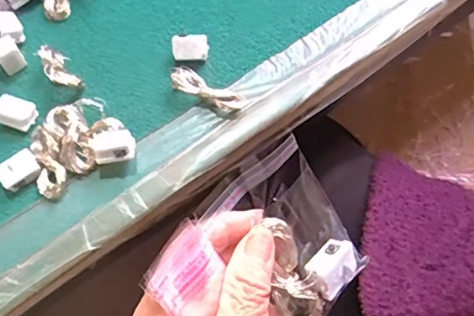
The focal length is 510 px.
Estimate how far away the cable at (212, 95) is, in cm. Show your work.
Edges: (170, 73), (241, 109)
Real size ≈ 6.2 cm
Size in pixels = √((241 - 170)² + (109 - 73)²) = 80 px
Distance = focal length · real size / size in pixels = 510 · 6.2 / 80 = 39.5 cm
